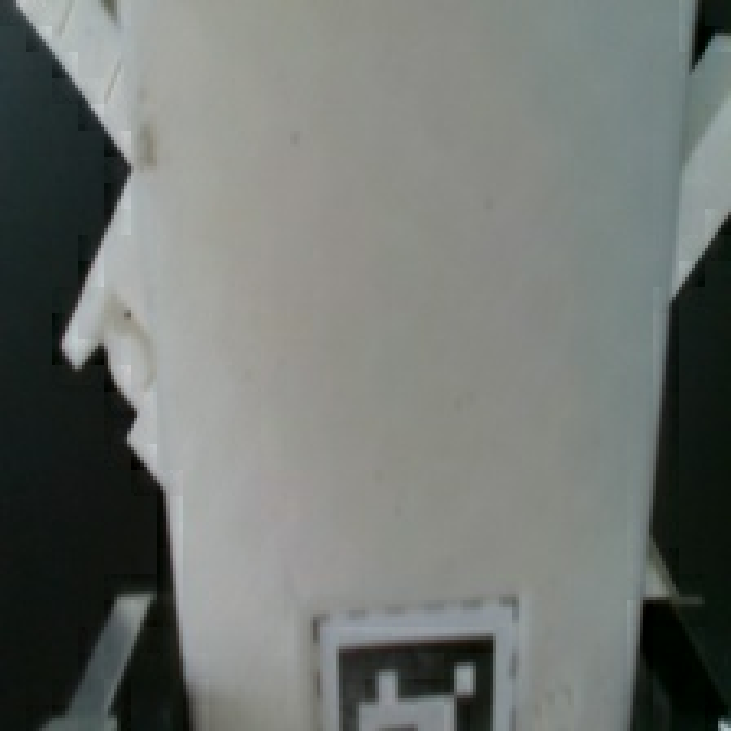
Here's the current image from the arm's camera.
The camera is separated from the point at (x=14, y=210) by 22.6 cm.
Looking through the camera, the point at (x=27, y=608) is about 26.9 cm away.
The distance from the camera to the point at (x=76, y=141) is 22.0 cm.
